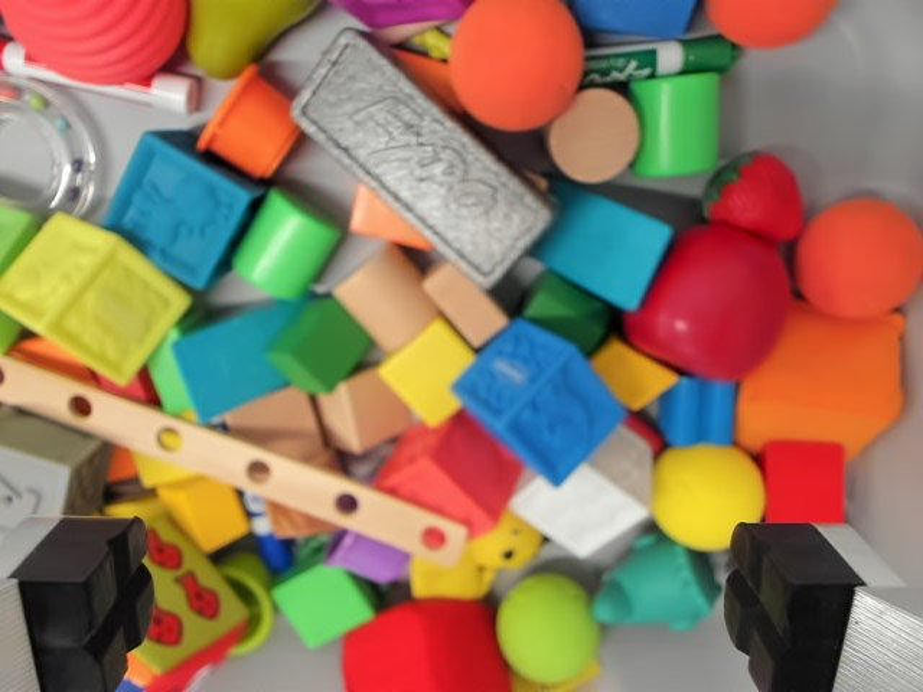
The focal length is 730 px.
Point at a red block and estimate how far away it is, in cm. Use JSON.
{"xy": [426, 649], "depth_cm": 41.0}
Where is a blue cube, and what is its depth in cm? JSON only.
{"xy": [537, 400], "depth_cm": 33.8}
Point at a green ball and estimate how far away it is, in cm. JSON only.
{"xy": [548, 627], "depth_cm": 42.0}
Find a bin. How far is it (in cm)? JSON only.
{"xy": [866, 101], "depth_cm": 38.1}
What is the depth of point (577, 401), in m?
0.35
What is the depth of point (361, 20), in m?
0.35
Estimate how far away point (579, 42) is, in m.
0.32
